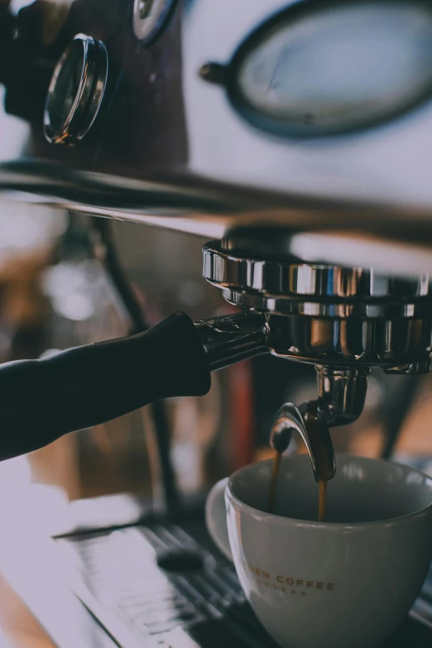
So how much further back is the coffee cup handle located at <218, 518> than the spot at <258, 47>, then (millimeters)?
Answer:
About 199mm.
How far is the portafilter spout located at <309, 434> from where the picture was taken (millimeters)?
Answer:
About 504mm.
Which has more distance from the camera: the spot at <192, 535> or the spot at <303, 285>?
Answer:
The spot at <192, 535>.
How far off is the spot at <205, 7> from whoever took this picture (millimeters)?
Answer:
About 398mm.
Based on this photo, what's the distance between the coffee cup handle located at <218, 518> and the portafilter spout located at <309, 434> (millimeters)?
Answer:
About 93mm.
